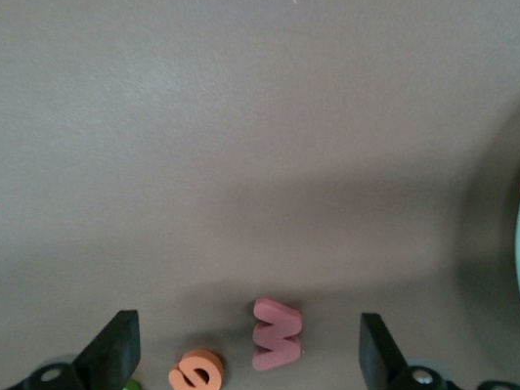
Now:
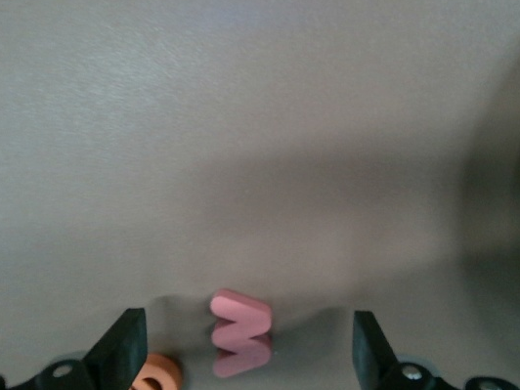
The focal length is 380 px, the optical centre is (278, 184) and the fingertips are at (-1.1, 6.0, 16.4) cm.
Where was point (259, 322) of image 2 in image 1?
[292, 325]
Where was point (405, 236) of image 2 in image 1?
[411, 250]
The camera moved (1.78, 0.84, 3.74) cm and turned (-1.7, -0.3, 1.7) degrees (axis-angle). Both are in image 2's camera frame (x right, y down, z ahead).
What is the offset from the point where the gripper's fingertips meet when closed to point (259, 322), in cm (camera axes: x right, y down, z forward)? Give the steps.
Same point in image 1: (292, 325)
Lens distortion: small
Without the rotation = (292, 325) rotated by (1.7, 0.3, -1.7) degrees = (298, 312)
Shift in x = 298 − 259 = 39 px
Pixels from centre = 298 − 278 = 20 px
Depth = (focal length × move right − pixels from centre × move ahead) / shift = (380 × 1.78 − 20 × 3.74) / 39 = (676.4 − 74.8) / 39 = 601.6 / 39 = 15.4 cm
Right of the camera = (x − centre x) × depth / focal length = (259 − 278) × 15.4 / 380 = -0.8 cm
Down from the camera = (y − centre y) × depth / focal length = (322 − 184) × 15.4 / 380 = 5.6 cm
Offset = (right, down, depth) − fingertips = (-0.8, 5.6, 15.4) − (-1.1, 6.0, 16.4) = (0.3, -0.4, -1.0) cm
Is that point where the fingertips would close? yes
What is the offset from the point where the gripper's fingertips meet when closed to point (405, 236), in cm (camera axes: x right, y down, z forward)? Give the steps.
Same point in image 1: (411, 250)
Lens distortion: small
Without the rotation = (411, 250) rotated by (1.7, 0.3, -1.7) degrees = (414, 235)
Shift in x = 414 − 405 = 9 px, too small to triangulate
Depth by eye ≈ 15.3 cm
Right of the camera = (x − centre x) × depth / focal length = (405 − 278) × 15.3 / 380 = 5.1 cm
Down from the camera = (y − centre y) × depth / focal length = (236 − 184) × 15.3 / 380 = 2.1 cm
Offset = (right, down, depth) − fingertips = (5.1, 2.1, 15.3) − (-1.1, 6.0, 16.4) = (6.2, -3.9, -1.1) cm
Is that point where the fingertips would close? no
